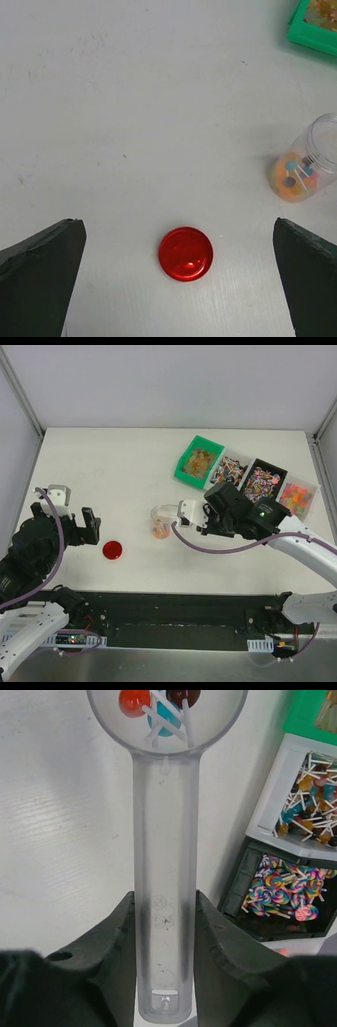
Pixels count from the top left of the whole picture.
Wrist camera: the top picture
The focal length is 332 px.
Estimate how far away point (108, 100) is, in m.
0.467
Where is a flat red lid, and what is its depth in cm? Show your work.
Pixel: (185, 252)
Endpoints: (160, 266), (210, 241)
Apparent size = √((210 - 160)² + (266 - 241)²) = 56 px
Actual size ≈ 6.7 cm
Distance = focal length · actual size / apparent size = 332 · 6.7 / 56 = 39.7 cm
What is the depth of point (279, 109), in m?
0.485
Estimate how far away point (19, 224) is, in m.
0.400
